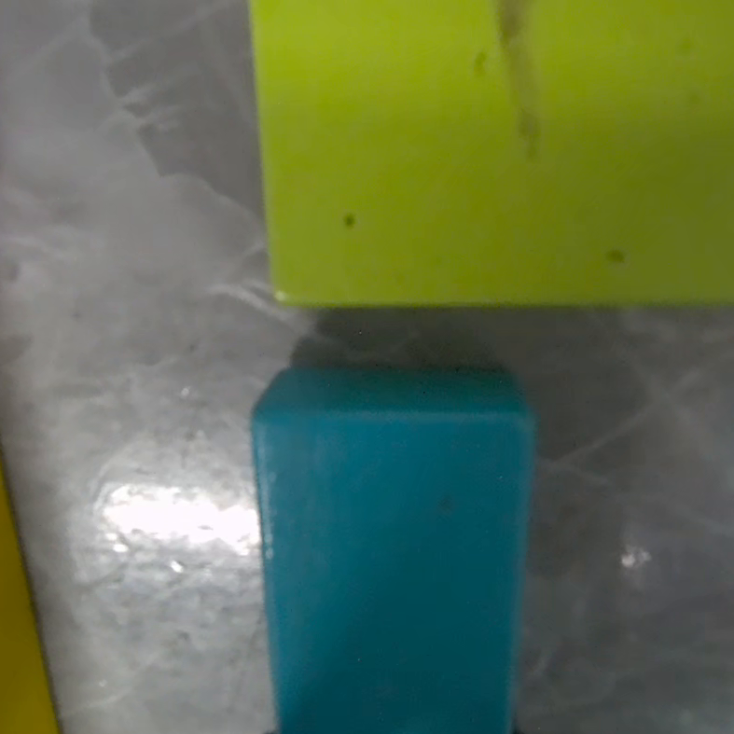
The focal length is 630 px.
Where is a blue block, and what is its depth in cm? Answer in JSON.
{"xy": [393, 458], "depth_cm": 6.2}
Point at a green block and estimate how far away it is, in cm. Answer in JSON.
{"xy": [655, 101], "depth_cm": 5.1}
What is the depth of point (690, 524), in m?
0.078
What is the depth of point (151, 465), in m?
0.082
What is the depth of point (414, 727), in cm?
7.2
